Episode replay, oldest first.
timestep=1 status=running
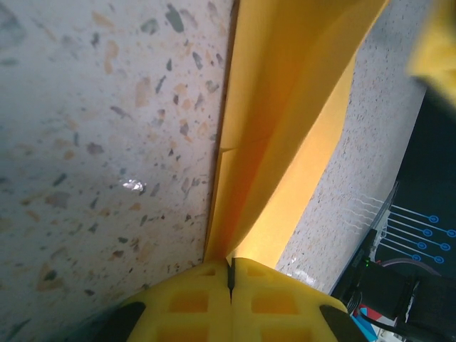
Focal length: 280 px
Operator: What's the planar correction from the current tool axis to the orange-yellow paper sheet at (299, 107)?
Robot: right: 0.9 inches / up: 2.0 inches
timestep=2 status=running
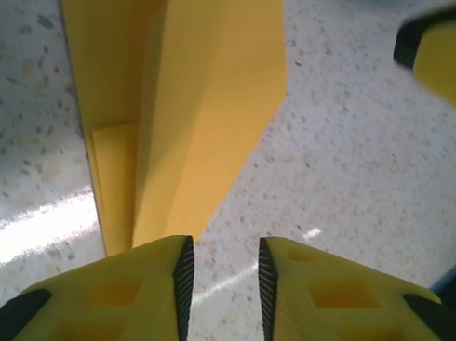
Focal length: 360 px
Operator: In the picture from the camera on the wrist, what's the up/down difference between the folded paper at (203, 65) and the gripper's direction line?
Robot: up: 1.1 inches
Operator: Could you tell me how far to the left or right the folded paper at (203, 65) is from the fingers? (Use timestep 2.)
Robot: left: 0.4 inches
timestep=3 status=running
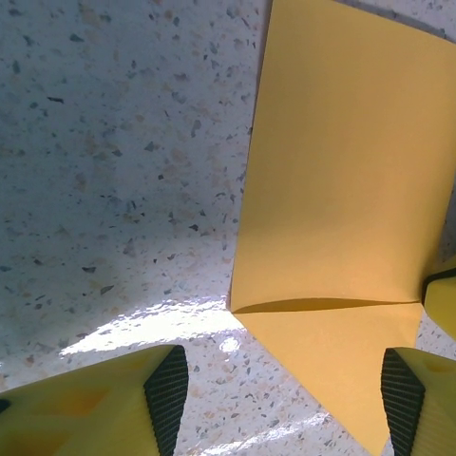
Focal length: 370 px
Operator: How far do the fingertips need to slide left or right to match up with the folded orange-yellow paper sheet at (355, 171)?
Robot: right: 1.0 inches
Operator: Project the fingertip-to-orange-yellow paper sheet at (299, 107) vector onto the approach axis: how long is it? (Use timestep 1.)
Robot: approx. 1.0 inches
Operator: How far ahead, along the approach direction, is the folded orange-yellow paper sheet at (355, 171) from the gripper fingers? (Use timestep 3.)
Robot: approx. 2.6 inches
